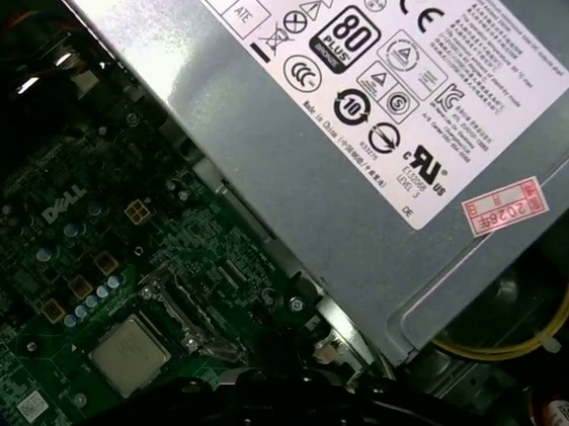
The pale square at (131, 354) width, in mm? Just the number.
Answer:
31
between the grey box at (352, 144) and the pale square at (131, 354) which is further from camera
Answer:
pale square
